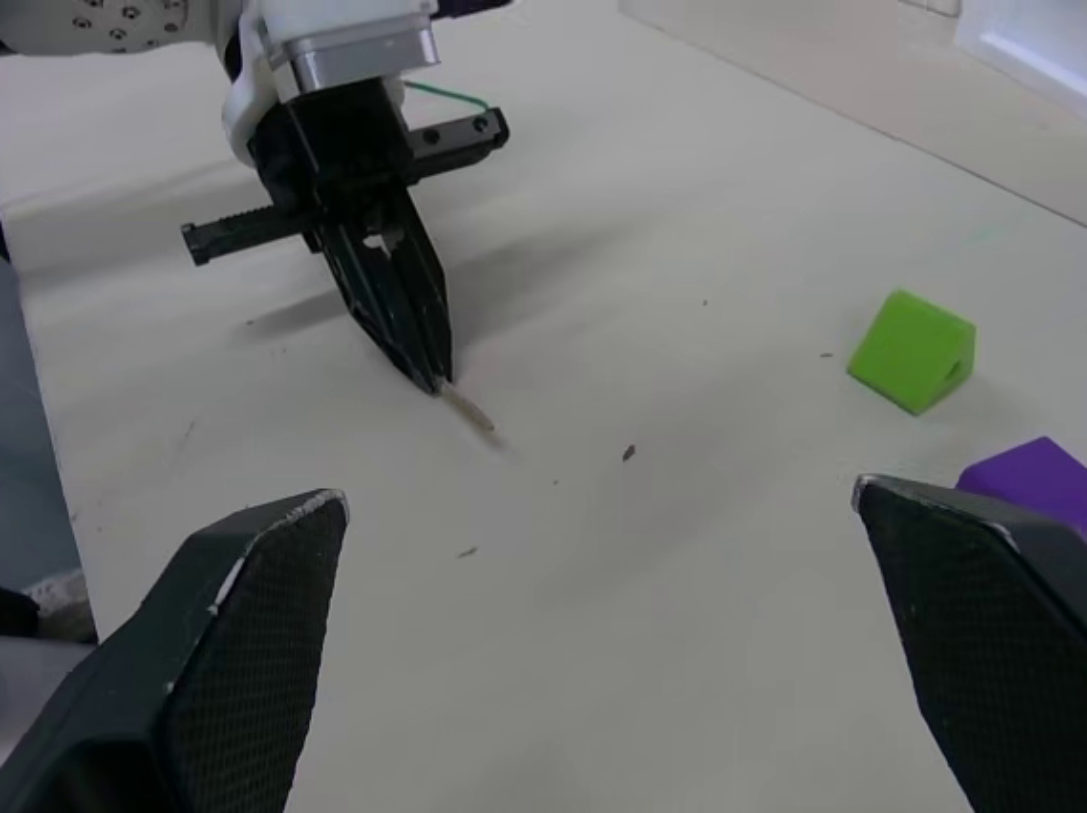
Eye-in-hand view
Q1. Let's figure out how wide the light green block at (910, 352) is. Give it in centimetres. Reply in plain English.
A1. The true width of the light green block at (910, 352) is 3.7 centimetres.

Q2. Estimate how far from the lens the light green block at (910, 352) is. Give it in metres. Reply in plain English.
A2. The distance between the lens and the light green block at (910, 352) is 0.244 metres.

